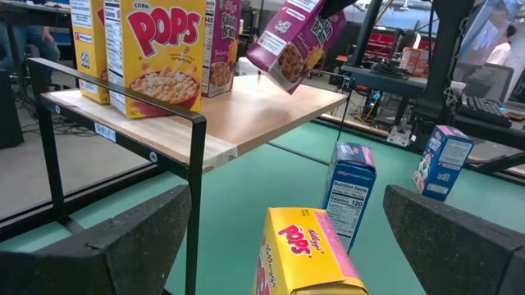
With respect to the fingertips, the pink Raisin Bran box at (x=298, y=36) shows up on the right side of the frame.
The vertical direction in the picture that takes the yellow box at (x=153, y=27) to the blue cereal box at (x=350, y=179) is down.
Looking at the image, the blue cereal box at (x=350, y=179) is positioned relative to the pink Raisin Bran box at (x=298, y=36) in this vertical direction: down.
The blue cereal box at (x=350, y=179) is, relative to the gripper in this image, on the right.
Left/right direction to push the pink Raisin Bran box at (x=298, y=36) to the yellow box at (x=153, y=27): left.
